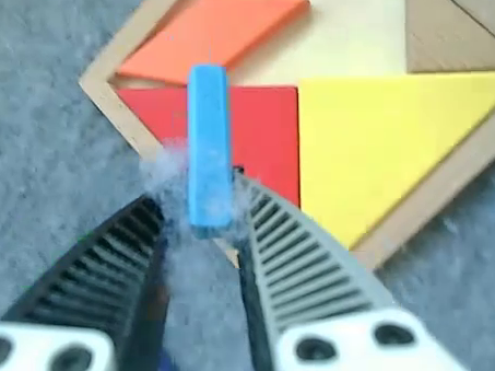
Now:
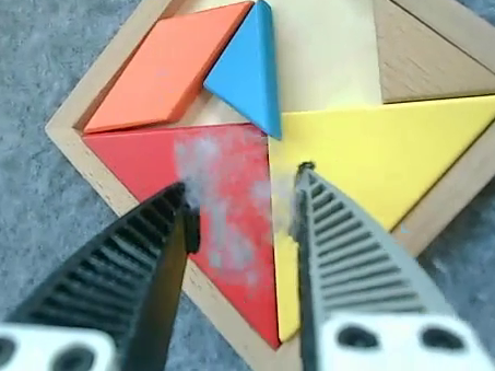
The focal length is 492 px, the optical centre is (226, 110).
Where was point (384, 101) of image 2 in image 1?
[409, 70]
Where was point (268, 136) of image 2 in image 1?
[298, 94]
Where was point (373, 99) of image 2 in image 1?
[398, 67]
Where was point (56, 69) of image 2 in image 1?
[87, 23]
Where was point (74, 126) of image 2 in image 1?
[108, 80]
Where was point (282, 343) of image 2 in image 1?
hidden
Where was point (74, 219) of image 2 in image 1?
[105, 170]
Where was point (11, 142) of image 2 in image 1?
[41, 93]
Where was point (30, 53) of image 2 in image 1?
[59, 5]
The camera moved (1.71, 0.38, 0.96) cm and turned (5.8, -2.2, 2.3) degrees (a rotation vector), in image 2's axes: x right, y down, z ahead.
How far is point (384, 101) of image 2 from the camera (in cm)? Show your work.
Match in image 1: (409, 70)
Lens distortion: small
Corrected for the turn = (409, 70) rotated by (-5.8, 2.2, -2.3) degrees = (429, 112)
Disparity in x = 429 - 384 = 45 px
Pixels from centre = 429 - 226 = 203 px
Depth = (focal length * move right - pixels from centre * move ahead) / disparity = (492 * 1.71 - 203 * 0.96) / 45 = (841.32 - 194.88) / 45 = 646.44 / 45 = 14.4 cm
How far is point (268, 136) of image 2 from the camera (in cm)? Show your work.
Match in image 1: (298, 94)
Lens distortion: small
Corrected for the turn = (298, 94) rotated by (-5.8, 2.2, -2.3) degrees = (318, 141)
Disparity in x = 318 - 268 = 50 px
Pixels from centre = 318 - 226 = 92 px
Depth = (focal length * move right - pixels from centre * move ahead) / disparity = (492 * 1.71 - 92 * 0.96) / 50 = (841.32 - 88.32) / 50 = 753 / 50 = 15.1 cm
